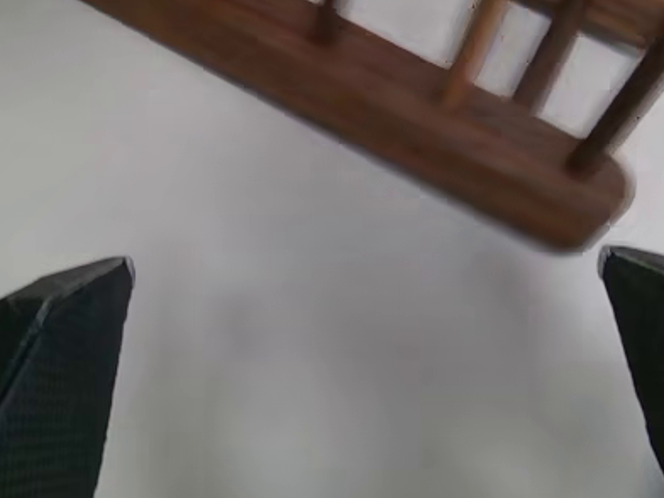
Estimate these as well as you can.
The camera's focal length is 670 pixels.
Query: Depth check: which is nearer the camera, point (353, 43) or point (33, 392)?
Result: point (33, 392)
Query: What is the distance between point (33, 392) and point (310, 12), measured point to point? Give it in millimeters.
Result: around 153 millimeters
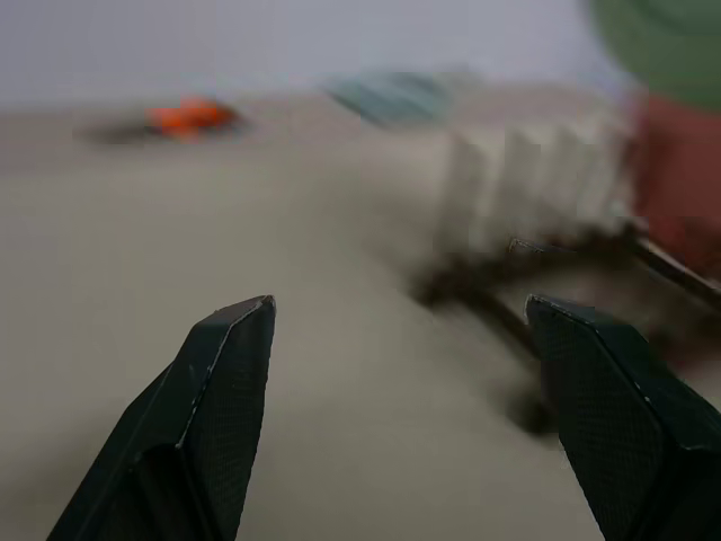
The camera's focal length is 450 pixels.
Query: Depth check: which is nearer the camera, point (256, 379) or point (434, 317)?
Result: point (256, 379)
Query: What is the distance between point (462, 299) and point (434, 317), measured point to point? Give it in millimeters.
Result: around 24 millimeters
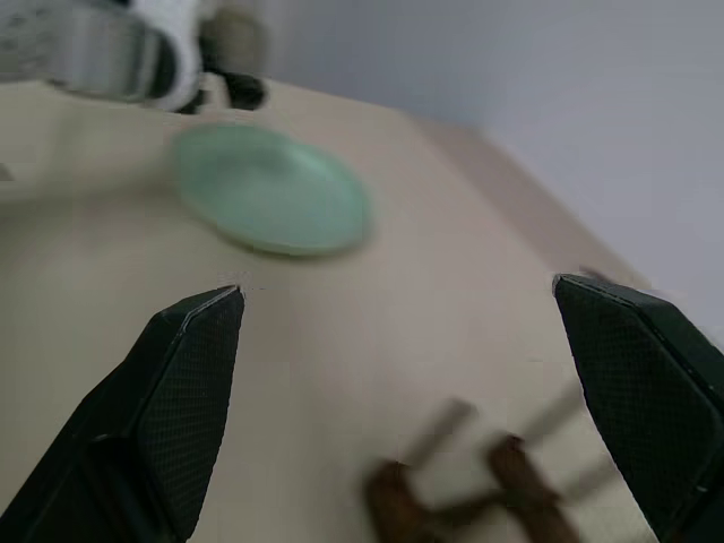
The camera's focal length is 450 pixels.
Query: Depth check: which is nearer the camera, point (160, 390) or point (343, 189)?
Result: point (160, 390)
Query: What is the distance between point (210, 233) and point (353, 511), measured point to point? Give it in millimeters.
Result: around 233 millimeters
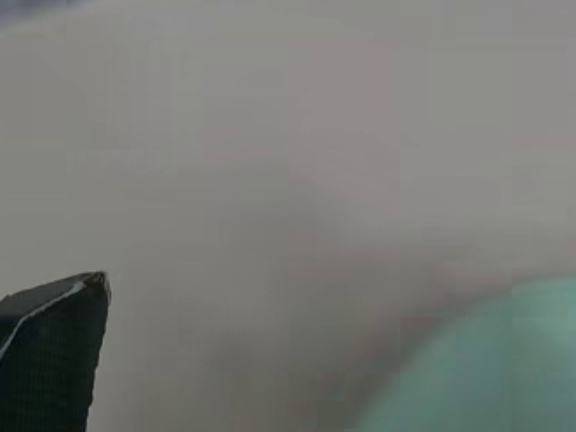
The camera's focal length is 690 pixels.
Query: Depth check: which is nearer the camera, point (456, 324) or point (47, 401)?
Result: point (47, 401)
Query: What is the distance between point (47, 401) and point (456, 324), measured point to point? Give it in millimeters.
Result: around 123 millimeters
